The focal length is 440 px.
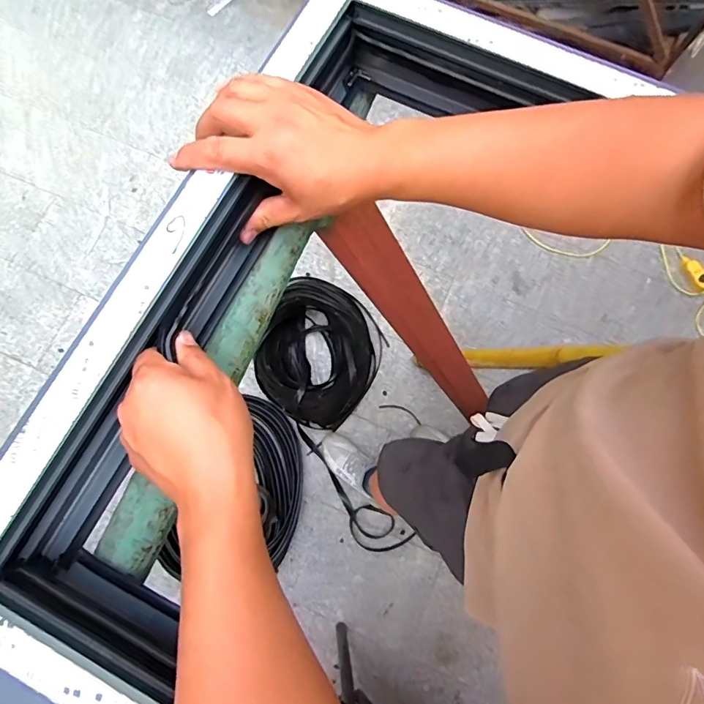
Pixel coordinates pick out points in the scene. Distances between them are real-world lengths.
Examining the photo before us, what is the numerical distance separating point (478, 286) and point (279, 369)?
30.05 inches

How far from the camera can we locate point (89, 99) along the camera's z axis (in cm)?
170.7

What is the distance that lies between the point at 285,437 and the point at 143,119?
4.378 feet

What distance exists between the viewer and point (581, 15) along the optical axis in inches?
63.16

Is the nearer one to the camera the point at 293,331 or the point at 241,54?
the point at 293,331

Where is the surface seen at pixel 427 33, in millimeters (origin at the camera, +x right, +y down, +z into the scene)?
(72, -304, 422)

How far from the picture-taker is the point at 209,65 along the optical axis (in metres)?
1.816

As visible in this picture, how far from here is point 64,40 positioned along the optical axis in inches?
70.74

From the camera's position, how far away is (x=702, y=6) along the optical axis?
1539 mm

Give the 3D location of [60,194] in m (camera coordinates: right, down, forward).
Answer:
(-1.076, -0.582, 1.635)

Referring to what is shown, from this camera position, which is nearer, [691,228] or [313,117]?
[691,228]

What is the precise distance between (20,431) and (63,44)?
216.8 centimetres

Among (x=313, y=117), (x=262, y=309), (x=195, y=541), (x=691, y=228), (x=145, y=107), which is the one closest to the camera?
(x=195, y=541)

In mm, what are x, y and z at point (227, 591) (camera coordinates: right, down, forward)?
(-75, 144, 267)

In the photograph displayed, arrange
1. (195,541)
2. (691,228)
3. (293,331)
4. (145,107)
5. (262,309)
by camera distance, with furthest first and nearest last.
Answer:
1. (145,107)
2. (293,331)
3. (262,309)
4. (691,228)
5. (195,541)

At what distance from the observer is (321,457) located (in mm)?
1394

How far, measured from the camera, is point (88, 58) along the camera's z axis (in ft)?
5.814

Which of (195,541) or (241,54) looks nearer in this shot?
(195,541)

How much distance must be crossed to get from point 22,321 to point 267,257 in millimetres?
1499

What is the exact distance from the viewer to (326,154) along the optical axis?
1.188 feet

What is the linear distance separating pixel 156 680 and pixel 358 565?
1.136m

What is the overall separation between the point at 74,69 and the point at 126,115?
0.329m

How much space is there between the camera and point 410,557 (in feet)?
4.418
